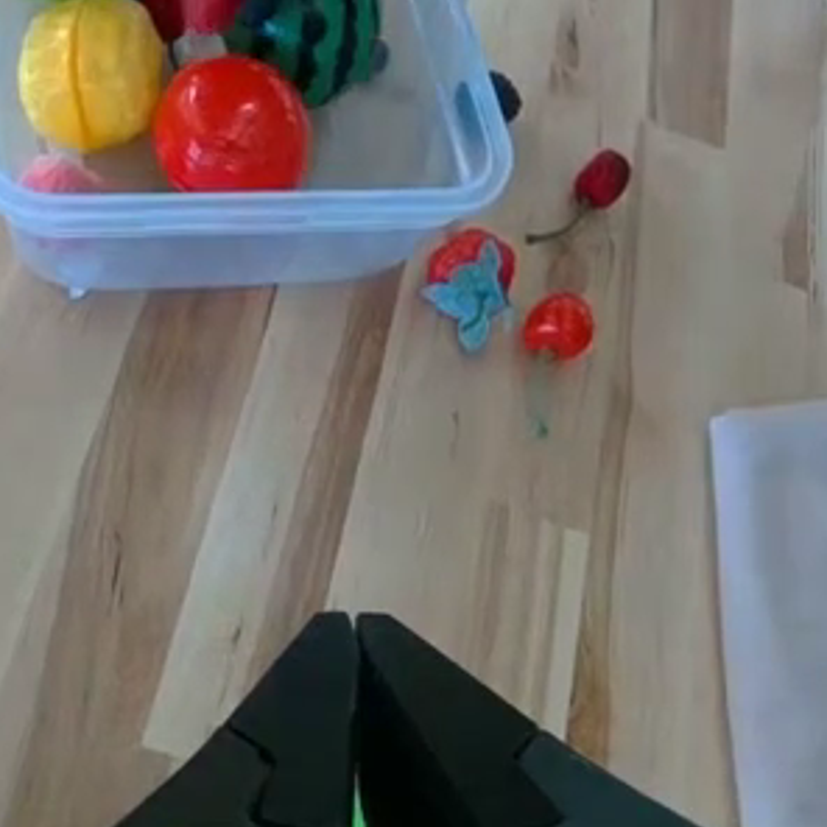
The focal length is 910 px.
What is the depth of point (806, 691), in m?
0.313
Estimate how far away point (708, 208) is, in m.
0.392
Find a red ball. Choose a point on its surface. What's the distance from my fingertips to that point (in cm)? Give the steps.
Where the fingertips would meet: pixel (370, 660), depth ≈ 11.0 cm
Red ball: pixel (233, 121), depth ≈ 30.3 cm
Forward = object depth − fingertip depth = 30.3 − 11.0 = 19.3 cm
Right of the fingertips ≈ -2.8 cm
Down from the fingertips ≈ -14.7 cm
Distance = √(forward² + right² + down²) = √(19.3² + (-2.8)² + (-14.7)²) = 24.4 cm
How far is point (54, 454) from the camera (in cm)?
28.6
